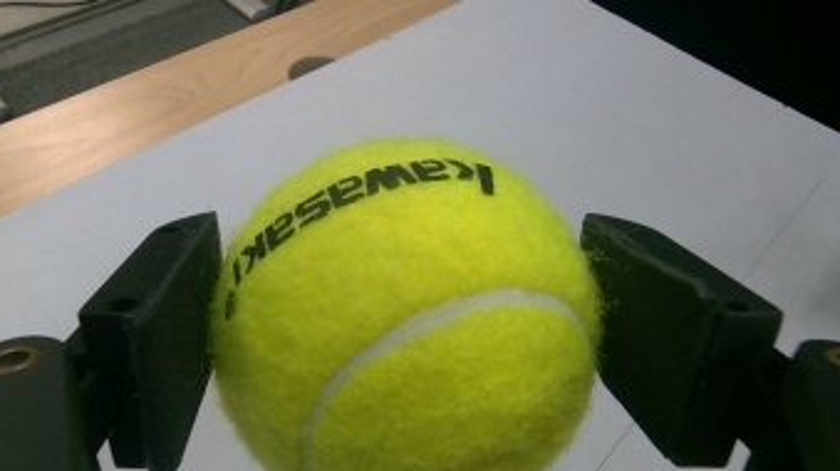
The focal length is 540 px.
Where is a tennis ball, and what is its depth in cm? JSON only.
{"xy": [405, 306], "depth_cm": 7.7}
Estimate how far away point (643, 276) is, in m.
0.091
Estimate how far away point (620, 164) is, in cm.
36.1
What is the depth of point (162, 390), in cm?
8.1
